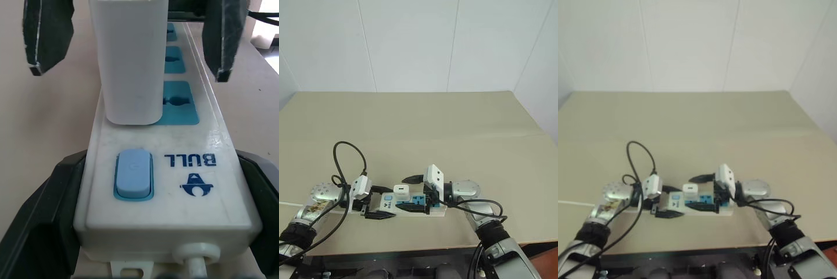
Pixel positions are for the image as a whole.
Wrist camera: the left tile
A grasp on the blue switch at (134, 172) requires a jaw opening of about 1.3 cm.
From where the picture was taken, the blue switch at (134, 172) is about 7.5 cm away.
